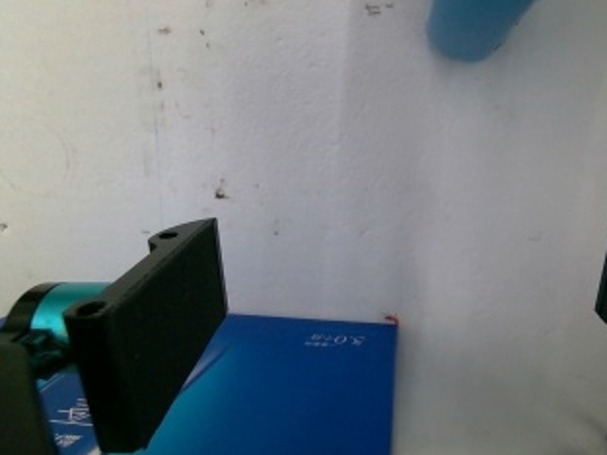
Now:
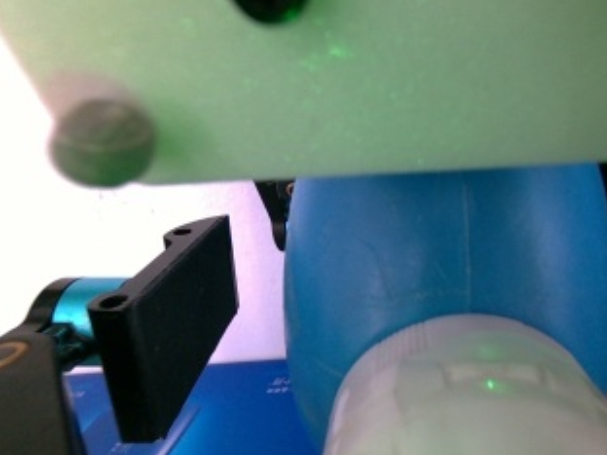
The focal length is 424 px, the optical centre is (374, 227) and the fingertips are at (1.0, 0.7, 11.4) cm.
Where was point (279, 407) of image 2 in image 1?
[317, 359]
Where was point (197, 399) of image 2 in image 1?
[221, 341]
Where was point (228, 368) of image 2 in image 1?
[254, 320]
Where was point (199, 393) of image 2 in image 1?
[223, 337]
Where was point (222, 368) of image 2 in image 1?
[247, 319]
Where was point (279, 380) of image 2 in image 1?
[317, 335]
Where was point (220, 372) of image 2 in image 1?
[245, 322]
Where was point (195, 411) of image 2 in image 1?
[219, 351]
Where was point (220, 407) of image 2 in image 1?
[247, 353]
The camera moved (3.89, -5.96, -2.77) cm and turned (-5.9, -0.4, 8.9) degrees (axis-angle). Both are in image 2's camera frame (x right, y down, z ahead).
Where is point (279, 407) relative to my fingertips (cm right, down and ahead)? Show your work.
Same point in image 1: (317, 359)
Lens distortion: small
With the camera's turn undone = (317, 359) rotated by (5.9, 0.4, -8.9) degrees = (339, 319)
Parallax in y = 319 - 407 = -88 px
Pixels from centre = 319 - 227 = 92 px
Depth = (focal length * move down - pixels from centre * move ahead) / parallax = (424 * (-5.96) - 92 * (-2.77)) / (-88) = (-2527.04 - (-254.84)) / (-88) = -2272.2 / (-88) = 25.8 cm
Right of the camera = (x - centre x) * depth / focal length = (279 - 374) * 25.8 / 424 = -5.8 cm
Down from the camera = (y - centre y) * depth / focal length = (407 - 227) * 25.8 / 424 = 11.0 cm
Offset = (right, down, depth) - fingertips = (-5.8, 11.0, 25.8) - (1.0, 0.7, 11.4) = (-6.8, 10.3, 14.4) cm
Between the fingers? no
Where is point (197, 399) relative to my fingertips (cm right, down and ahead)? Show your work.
Same point in image 1: (221, 341)
Lens distortion: small
With the camera's turn undone = (221, 341) rotated by (5.9, 0.4, -8.9) degrees = (244, 317)
Parallax in y = 317 - 399 = -82 px
Pixels from centre = 317 - 227 = 90 px
Depth = (focal length * move down - pixels from centre * move ahead) / parallax = (424 * (-5.96) - 90 * (-2.77)) / (-82) = (-2527.04 - (-249.3)) / (-82) = -2277.74 / (-82) = 27.8 cm
Right of the camera ≈ -11.7 cm
Down from the camera ≈ 11.4 cm
Offset = (right, down, depth) - fingertips = (-11.7, 11.4, 27.8) - (1.0, 0.7, 11.4) = (-12.7, 10.7, 16.4) cm
Between the fingers? no
